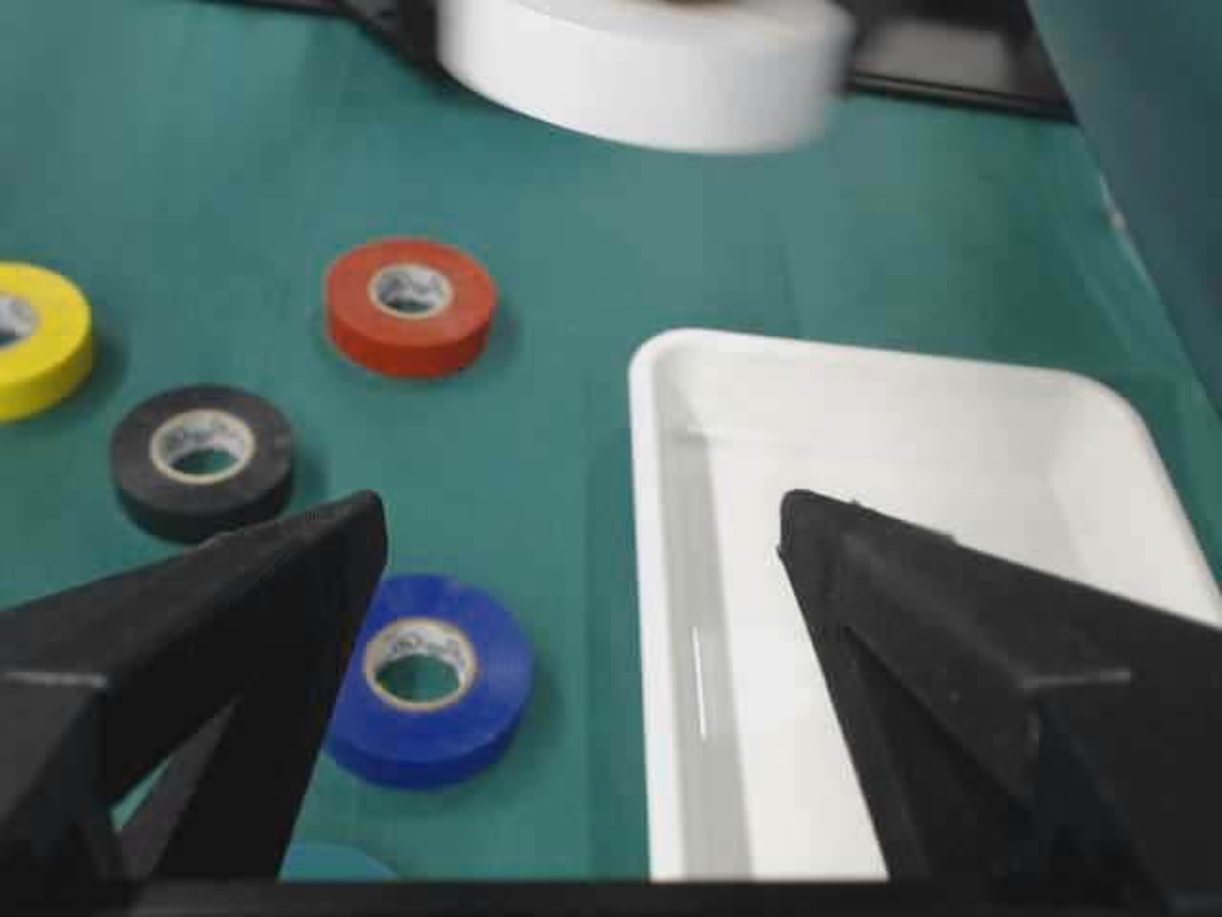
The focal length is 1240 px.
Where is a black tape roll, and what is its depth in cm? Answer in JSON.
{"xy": [176, 501], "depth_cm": 43.0}
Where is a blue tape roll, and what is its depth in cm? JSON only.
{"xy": [396, 744], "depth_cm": 38.0}
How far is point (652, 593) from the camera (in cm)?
40.7
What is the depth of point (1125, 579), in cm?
49.0
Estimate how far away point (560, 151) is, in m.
0.651
